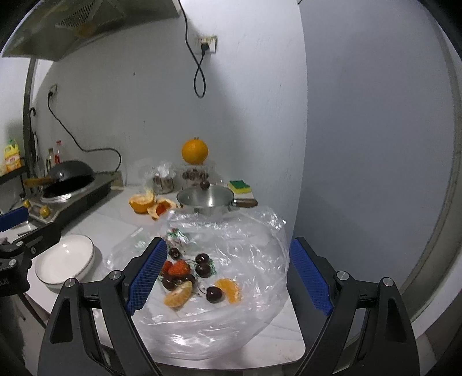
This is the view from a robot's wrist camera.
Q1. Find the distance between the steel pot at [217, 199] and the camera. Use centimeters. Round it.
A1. 54 centimeters

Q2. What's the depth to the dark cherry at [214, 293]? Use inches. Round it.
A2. 10 inches

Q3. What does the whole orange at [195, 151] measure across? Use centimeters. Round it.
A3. 9 centimeters

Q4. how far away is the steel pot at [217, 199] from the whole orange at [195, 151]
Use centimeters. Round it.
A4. 18 centimeters

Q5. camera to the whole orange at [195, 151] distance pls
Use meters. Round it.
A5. 0.58 meters

